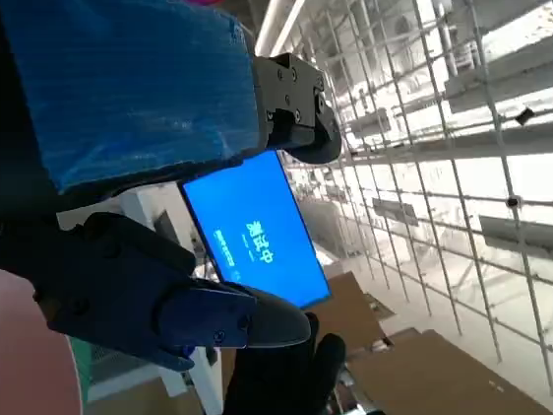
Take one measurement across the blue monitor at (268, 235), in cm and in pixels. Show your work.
Physical size: about 32.5 cm
Opposite edges: (213, 257), (302, 222)
Apparent size = sqrt((302 - 213)^2 + (257 - 222)^2) = 96 px
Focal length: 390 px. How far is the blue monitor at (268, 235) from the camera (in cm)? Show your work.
Depth = focal length * physical size / apparent size = 390 * 32.5 / 96 = 132.0 cm
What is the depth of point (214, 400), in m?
1.126
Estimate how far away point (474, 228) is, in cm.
338.3
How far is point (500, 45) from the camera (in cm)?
267.0
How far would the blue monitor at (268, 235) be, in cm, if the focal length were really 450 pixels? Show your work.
Depth = focal length * physical size / apparent size = 450 * 32.5 / 96 = 152.3 cm
